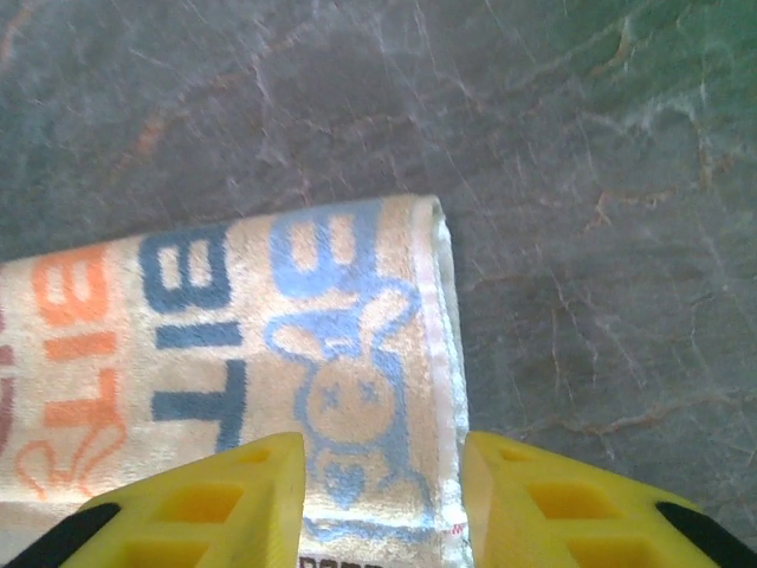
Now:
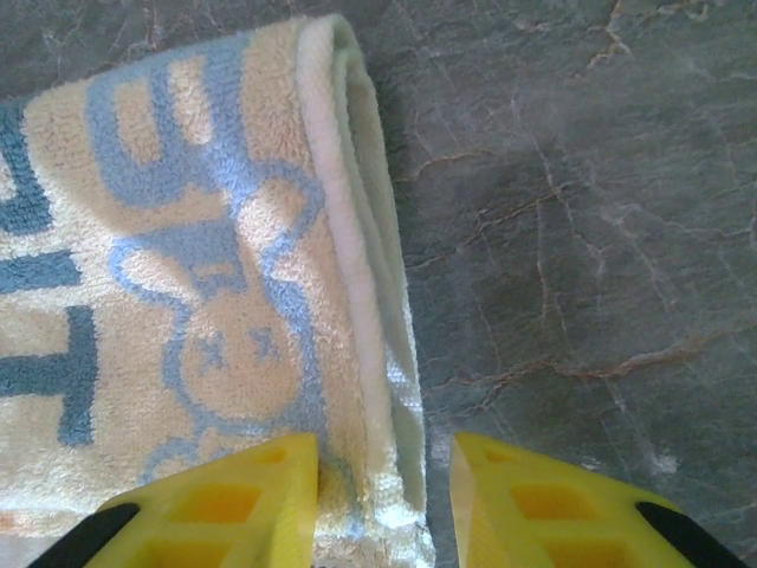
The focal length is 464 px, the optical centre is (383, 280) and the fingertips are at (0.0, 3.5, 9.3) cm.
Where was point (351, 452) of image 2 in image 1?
[426, 468]
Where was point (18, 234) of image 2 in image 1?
[204, 309]
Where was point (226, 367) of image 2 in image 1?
[340, 407]
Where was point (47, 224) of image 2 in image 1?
[226, 304]
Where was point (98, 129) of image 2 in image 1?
[277, 249]
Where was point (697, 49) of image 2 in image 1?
[651, 224]
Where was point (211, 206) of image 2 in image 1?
[345, 302]
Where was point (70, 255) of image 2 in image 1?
[237, 325]
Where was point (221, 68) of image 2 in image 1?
[363, 222]
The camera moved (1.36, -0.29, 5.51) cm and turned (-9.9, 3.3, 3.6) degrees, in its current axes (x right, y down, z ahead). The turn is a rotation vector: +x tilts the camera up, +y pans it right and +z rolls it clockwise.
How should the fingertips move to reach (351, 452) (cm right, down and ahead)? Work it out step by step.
Same point in image 1: (426, 468)
Lens distortion: small
Without the rotation = (426, 468) rotated by (9.9, -3.3, -3.6) degrees = (406, 377)
Shift in y = 377 - 452 = -75 px
Pixels from centre = 377 - 280 = 97 px
Depth = (focal length · move down - pixels from centre · move ahead) / shift = (464 · (-0.29) - 97 · 5.51) / (-75) = (-134.56 - 534.47) / (-75) = -669.03 / (-75) = 8.9 cm
Right of the camera = (x - centre x) · depth / focal length = (351 - 383) · 8.9 / 464 = -0.6 cm
Down from the camera = (y - centre y) · depth / focal length = (452 - 280) · 8.9 / 464 = 3.3 cm
From the fingertips = (right, down, depth) - fingertips = (-0.6, 3.3, 8.9) - (0.0, 3.5, 9.3) = (-0.6, -0.2, -0.4) cm
Would closing now pinch that exact spot? yes
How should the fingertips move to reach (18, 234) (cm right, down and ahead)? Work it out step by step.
Same point in image 1: (204, 309)
Lens distortion: small
Without the rotation = (204, 309) rotated by (9.9, -3.3, -3.6) degrees = (172, 241)
Shift in x = 172 - 18 = 154 px
Pixels from centre = 172 - 383 = -211 px
Depth = (focal length · move right - pixels from centre · move ahead) / shift = (464 · 1.36 - (-211) · 5.51) / 154 = (631.04 - (-1162.61)) / 154 = 1793.65 / 154 = 11.6 cm
Right of the camera = (x - centre x) · depth / focal length = (18 - 383) · 11.6 / 464 = -9.1 cm
Down from the camera = (y - centre y) · depth / focal length = (234 - 280) · 11.6 / 464 = -1.2 cm
From the fingertips = (right, down, depth) - fingertips = (-9.1, -1.2, 11.6) - (0.0, 3.5, 9.3) = (-9.1, -4.7, 2.3) cm
Would closing now pinch that exact spot? no
